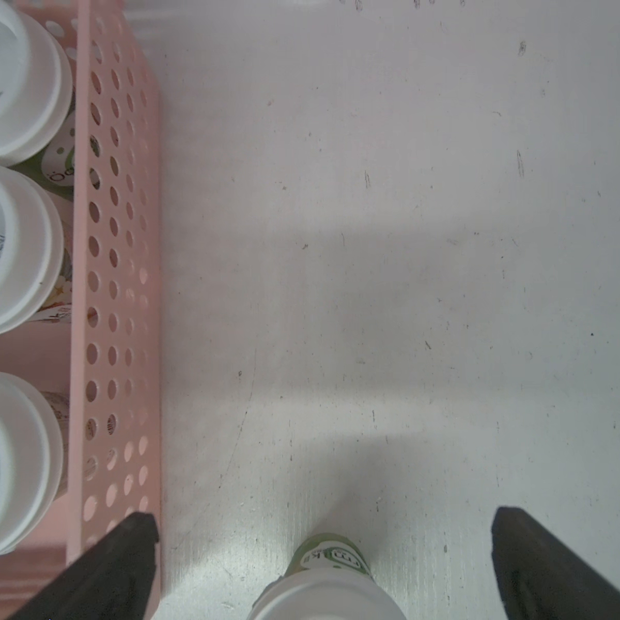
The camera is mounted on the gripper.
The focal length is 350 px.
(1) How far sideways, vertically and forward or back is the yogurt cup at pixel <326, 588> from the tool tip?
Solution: Move 0.5cm to the right, 5.2cm down and 1.3cm forward.
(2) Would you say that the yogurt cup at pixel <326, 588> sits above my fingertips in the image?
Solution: No.
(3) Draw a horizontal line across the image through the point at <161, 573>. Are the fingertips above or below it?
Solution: The fingertips appear above the point at <161, 573> in the image.
